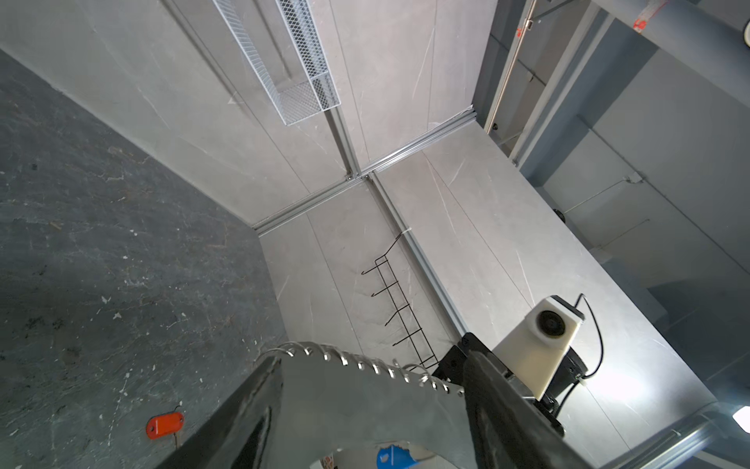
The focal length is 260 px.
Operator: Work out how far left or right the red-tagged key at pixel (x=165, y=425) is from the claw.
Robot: 0.264 m to the left.
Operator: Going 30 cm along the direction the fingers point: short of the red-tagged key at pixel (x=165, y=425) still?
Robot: no
